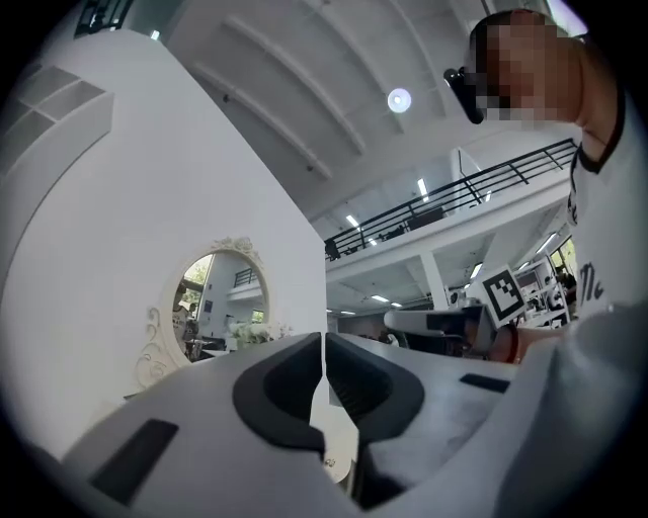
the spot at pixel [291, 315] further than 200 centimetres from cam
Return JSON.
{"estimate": false}
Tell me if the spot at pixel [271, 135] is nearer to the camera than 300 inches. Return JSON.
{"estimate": true}
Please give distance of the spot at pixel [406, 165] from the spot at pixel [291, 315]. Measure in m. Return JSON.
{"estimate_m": 4.766}
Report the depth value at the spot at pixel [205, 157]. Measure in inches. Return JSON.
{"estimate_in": 28.1}
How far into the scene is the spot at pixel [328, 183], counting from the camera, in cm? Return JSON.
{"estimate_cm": 510.6}
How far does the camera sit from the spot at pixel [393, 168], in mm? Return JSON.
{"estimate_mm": 3803}
